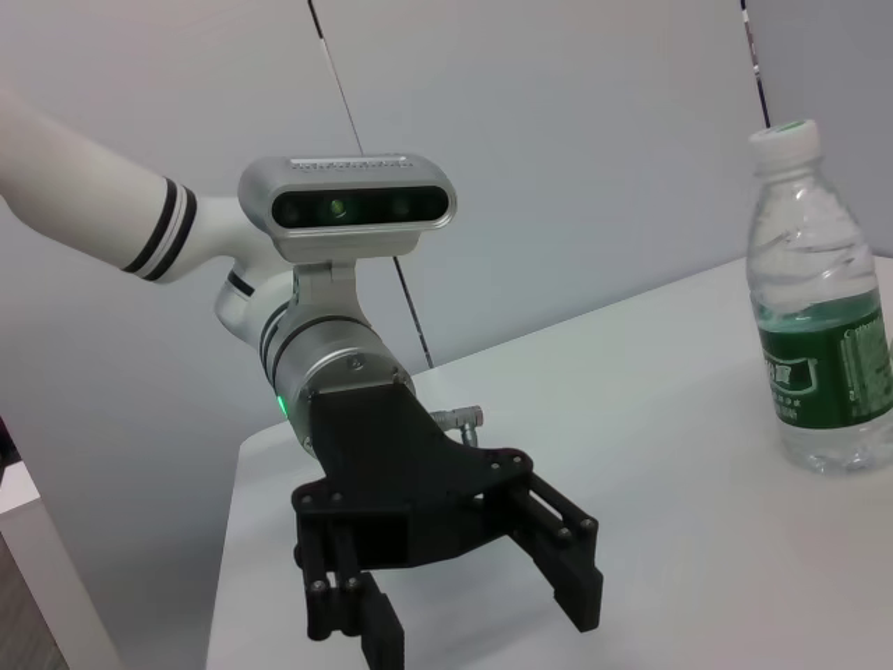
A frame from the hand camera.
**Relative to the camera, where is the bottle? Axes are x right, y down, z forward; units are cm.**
(16.9, -3.6, 40.5)

